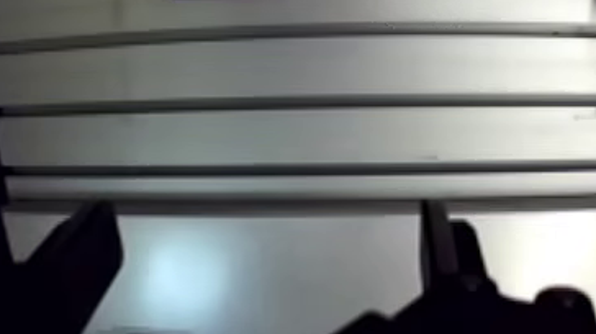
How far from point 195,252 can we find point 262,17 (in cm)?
18.1

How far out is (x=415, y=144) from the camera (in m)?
0.44

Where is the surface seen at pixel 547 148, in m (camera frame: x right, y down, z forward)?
(0.178, -0.013, 0.426)

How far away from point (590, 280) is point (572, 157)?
0.10 m

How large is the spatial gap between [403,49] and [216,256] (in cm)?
20.4

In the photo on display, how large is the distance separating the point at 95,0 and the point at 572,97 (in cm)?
34.9

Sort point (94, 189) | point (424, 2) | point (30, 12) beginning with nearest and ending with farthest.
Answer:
point (424, 2) < point (30, 12) < point (94, 189)

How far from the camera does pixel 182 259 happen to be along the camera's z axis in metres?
0.47

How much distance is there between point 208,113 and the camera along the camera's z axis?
1.457ft

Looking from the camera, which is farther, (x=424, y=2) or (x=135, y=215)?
(x=135, y=215)

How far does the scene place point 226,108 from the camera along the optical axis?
0.44m

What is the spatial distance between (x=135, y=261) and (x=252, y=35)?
197 mm

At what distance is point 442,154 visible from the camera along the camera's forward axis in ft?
1.43

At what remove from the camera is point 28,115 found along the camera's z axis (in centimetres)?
46.4

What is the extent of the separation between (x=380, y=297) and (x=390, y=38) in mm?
194

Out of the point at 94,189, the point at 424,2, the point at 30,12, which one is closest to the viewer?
the point at 424,2

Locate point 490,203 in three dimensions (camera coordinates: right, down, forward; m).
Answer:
(0.139, 0.027, 0.441)

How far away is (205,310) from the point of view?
487 millimetres

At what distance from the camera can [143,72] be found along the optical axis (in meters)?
0.44

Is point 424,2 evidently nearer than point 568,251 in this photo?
Yes

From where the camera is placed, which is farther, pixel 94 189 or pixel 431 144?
pixel 94 189

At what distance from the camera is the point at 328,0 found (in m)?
0.41

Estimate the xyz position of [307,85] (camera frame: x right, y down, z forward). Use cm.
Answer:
(0.6, -5.5, 42.9)
